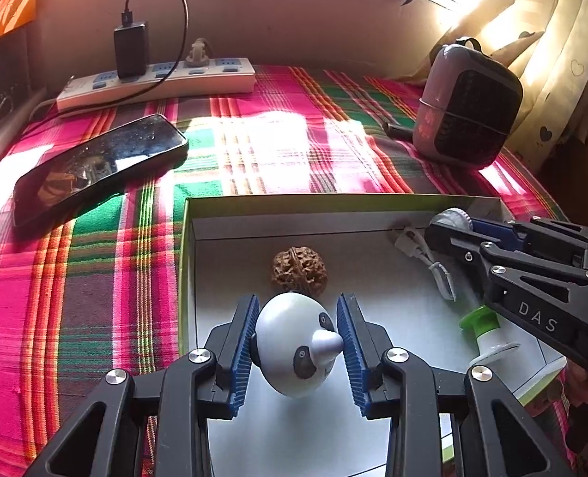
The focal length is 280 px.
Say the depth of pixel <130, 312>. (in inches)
5.2 inches

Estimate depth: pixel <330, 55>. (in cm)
44.2 centimetres

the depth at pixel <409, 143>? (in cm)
29.5 centimetres

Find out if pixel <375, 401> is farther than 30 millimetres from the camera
yep

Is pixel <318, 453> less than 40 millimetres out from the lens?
nope

